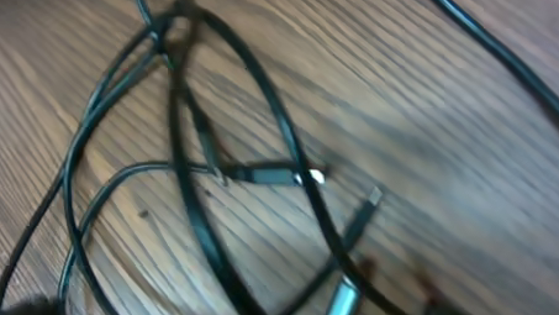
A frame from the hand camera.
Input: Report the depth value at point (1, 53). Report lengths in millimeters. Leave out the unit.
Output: 246
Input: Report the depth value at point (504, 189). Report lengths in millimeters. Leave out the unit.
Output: 171
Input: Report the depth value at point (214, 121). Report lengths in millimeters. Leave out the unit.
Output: 205
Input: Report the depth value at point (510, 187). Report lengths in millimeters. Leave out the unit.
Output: 171
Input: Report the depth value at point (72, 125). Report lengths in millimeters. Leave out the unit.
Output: 227
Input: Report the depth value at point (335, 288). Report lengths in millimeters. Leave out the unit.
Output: 183
